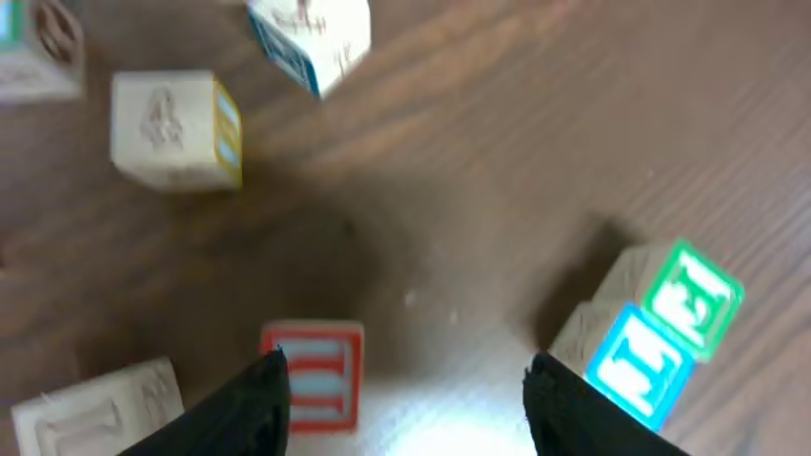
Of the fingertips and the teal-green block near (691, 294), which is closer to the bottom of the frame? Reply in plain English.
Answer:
The fingertips are nearer the bottom of the frame than the teal-green block near (691, 294).
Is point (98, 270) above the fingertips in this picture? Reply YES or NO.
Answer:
YES.
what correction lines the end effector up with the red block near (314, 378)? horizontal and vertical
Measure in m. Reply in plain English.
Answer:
In its own frame, the gripper should go toward the red block near (314, 378) by 0.026 m left and 0.019 m down.
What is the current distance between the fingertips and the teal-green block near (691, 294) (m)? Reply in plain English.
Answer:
From the end effector fingertips to the teal-green block near (691, 294) it is 0.105 m.
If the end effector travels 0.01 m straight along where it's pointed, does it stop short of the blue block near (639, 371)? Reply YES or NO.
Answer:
YES
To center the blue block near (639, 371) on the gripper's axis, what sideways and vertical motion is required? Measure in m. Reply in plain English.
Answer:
The sideways and vertical offset from the gripper's axis to the blue block near (639, 371) is 0.075 m right and 0.026 m down.
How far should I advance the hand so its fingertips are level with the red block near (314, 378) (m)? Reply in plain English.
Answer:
The approach-axis offset between the TCP and the red block near (314, 378) is 0.017 m.
